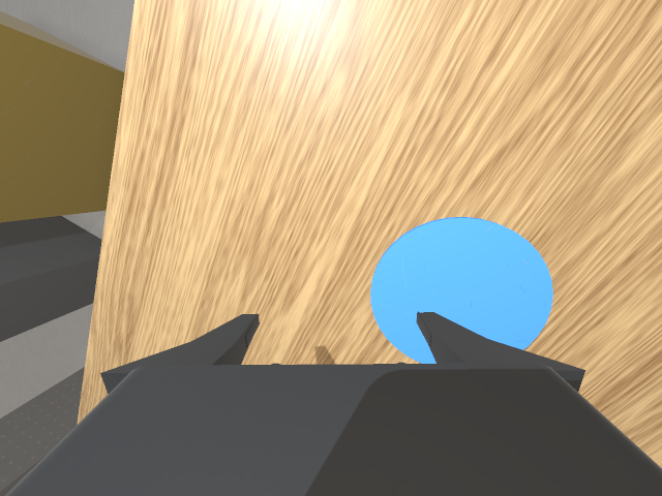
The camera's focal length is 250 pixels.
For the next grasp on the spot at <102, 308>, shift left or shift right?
Left.

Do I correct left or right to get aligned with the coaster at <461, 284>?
Right, judging by the image.

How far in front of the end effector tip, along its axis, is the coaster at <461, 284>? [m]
0.026 m forward.

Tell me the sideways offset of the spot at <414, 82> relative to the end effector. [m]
0.039 m right, approximately.

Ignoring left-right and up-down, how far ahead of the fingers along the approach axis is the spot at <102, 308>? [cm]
The spot at <102, 308> is 9.2 cm ahead.

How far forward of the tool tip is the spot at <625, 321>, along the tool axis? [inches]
0.5 in.

